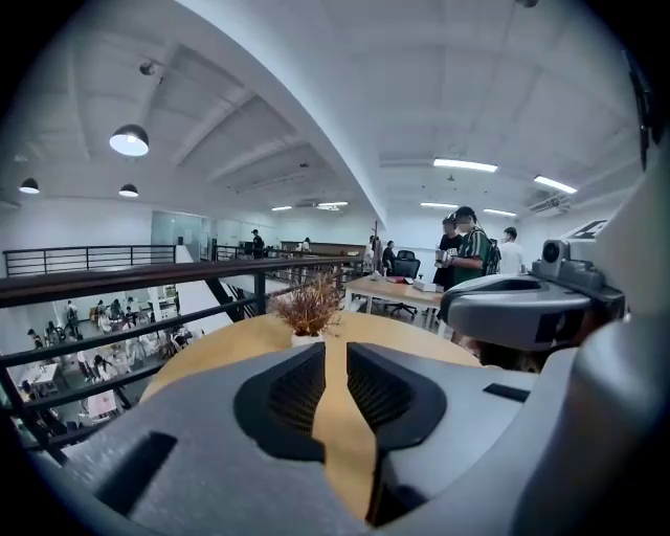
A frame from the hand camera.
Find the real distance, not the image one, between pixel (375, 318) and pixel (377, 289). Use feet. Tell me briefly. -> I'd say 2.2 ft.
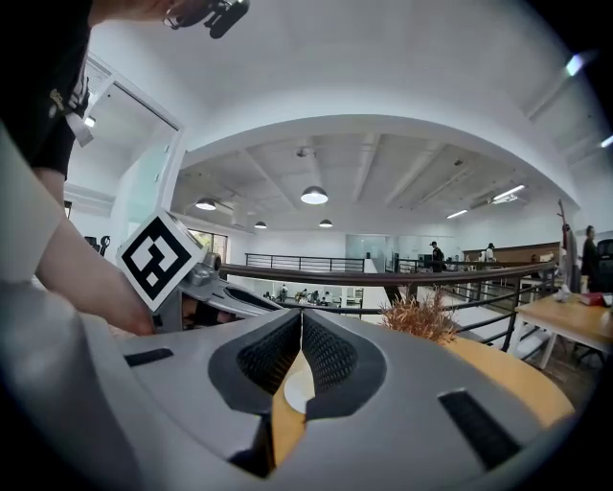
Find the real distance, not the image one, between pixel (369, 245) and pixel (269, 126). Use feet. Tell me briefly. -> I'd say 21.1 ft.
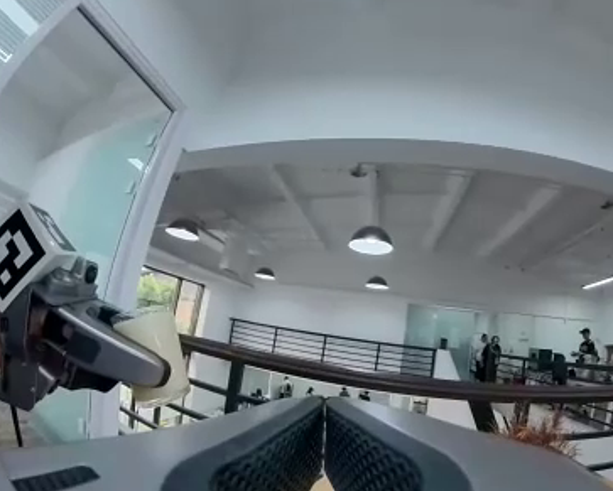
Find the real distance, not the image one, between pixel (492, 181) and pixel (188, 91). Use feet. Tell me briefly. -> I'd say 13.6 ft.
